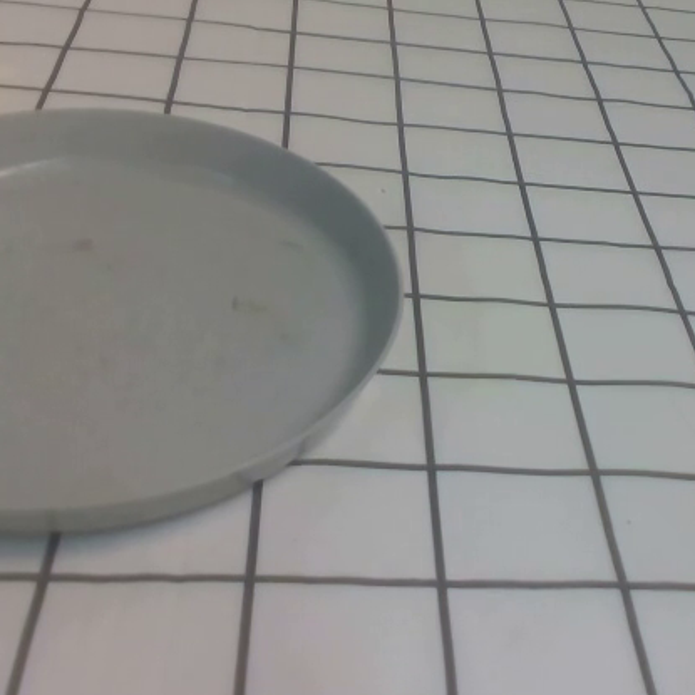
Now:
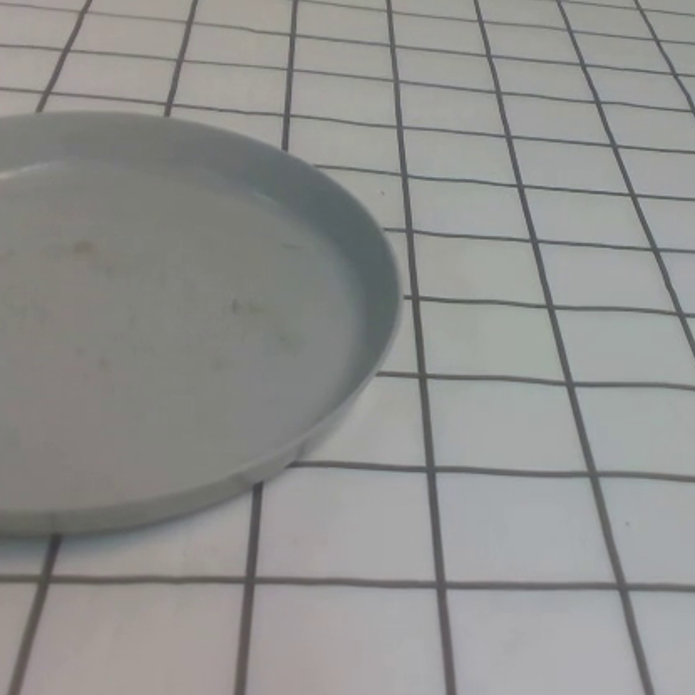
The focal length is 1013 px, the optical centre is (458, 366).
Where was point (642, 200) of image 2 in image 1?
[643, 197]
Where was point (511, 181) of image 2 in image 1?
[512, 179]
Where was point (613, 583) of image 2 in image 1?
[615, 582]
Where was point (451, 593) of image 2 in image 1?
[452, 592]
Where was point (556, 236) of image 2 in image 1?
[558, 234]
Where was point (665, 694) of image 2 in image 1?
[667, 693]
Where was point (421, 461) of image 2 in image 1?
[421, 459]
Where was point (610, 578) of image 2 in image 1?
[611, 577]
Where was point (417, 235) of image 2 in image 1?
[418, 233]
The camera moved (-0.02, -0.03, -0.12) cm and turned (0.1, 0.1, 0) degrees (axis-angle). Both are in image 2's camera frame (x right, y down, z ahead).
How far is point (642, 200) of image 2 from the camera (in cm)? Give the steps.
Same point in image 1: (643, 197)
Lens distortion: small
With the camera's turn undone = (643, 197) rotated by (-0.1, -0.1, 0) degrees = (641, 199)
Disparity in x = 641 - 642 = -1 px, too small to triangulate
Depth by eye ~ 42.2 cm
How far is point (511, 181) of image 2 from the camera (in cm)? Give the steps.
Same point in image 1: (512, 179)
Lens distortion: small
With the camera's turn undone = (512, 179) rotated by (-0.1, -0.1, 0) degrees = (510, 181)
Disparity in x = 510 - 511 = -1 px, too small to triangulate
Depth by eye ~ 41.9 cm
